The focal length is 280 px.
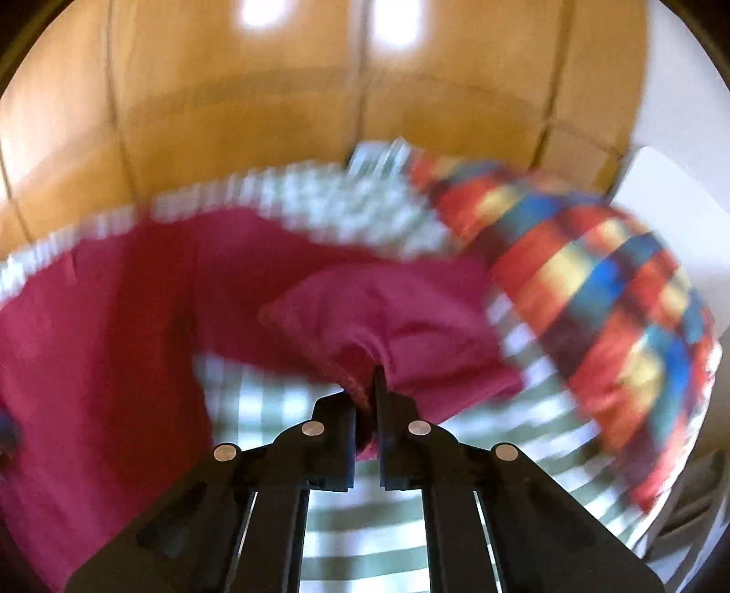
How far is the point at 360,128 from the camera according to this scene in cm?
40.3

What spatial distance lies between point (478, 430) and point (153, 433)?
0.196 metres

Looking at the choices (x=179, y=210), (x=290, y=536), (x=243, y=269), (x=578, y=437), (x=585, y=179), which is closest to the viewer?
(x=290, y=536)

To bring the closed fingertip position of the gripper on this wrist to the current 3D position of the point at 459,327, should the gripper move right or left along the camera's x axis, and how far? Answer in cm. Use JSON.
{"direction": "right", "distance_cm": 6.0}

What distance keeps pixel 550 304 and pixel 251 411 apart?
0.222 meters

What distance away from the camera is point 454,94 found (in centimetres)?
37.1

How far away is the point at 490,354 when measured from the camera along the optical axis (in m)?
0.178

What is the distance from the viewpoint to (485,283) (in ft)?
0.743

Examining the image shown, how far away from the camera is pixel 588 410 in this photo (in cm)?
14.3

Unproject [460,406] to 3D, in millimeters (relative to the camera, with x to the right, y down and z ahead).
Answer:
(53, 56, 146)

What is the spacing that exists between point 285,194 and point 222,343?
21.5cm

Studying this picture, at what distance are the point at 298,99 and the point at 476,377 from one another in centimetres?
44.3

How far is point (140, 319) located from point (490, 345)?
0.265 metres

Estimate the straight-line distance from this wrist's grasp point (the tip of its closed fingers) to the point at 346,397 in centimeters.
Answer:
3.3

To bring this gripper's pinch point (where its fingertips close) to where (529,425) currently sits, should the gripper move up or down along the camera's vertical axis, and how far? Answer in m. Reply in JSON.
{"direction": "down", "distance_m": 0.040}

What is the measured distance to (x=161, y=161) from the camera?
34.3cm

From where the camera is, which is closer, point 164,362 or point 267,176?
point 164,362

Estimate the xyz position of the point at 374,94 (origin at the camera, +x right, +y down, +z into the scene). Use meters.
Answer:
(0.015, -0.342, 0.360)

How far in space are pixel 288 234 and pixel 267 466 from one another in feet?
0.719

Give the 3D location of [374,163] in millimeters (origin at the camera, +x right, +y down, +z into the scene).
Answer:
(14, -229, 409)

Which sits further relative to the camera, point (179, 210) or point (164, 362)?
point (179, 210)

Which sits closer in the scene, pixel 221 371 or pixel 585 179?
pixel 221 371

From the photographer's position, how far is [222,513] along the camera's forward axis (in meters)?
0.048

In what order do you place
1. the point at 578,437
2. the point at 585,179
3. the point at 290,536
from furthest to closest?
the point at 585,179
the point at 578,437
the point at 290,536

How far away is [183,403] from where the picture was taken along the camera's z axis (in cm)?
14.0

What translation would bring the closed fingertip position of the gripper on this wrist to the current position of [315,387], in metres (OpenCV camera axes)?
(-0.031, 0.011, 0.032)

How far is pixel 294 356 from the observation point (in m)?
0.172
